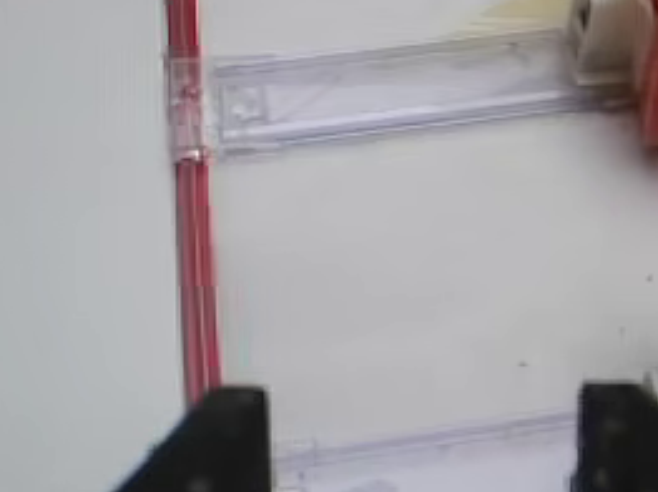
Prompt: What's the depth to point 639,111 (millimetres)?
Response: 399 mm

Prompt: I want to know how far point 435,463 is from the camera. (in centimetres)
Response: 34.4 cm

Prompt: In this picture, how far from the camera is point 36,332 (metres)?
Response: 0.374 m

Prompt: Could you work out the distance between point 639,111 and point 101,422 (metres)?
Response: 0.196 m

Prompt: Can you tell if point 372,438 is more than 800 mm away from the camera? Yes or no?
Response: no

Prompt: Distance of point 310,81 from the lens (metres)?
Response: 0.414 m

